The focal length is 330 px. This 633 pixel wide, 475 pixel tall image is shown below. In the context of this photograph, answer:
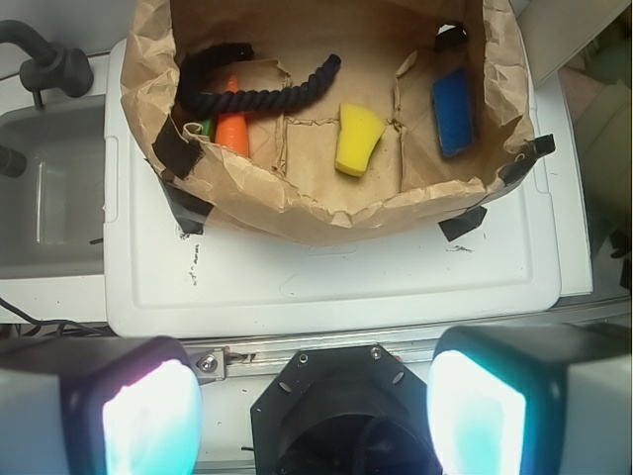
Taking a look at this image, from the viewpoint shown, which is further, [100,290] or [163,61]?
[100,290]

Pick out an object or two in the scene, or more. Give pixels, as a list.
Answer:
- black mount [347, 412]

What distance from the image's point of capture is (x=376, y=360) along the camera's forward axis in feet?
0.851

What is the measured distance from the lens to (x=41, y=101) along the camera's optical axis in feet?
1.038

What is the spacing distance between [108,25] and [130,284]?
24.8 centimetres

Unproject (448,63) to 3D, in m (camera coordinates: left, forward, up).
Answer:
(-0.133, 0.283, 0.161)

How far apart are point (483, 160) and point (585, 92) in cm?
29.3

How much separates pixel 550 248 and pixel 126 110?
36.0cm

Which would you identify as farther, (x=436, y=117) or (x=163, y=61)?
(x=436, y=117)

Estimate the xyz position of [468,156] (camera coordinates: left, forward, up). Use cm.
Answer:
(-14.4, 27.5, 7.4)

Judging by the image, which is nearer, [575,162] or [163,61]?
[163,61]

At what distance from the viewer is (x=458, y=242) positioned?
285 mm

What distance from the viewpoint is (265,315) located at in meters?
0.285

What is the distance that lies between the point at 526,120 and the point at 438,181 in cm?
10.3

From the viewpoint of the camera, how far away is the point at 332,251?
0.287 metres

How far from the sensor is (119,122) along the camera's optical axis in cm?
30.6

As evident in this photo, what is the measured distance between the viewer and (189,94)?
0.258m

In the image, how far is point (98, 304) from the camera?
0.295 m
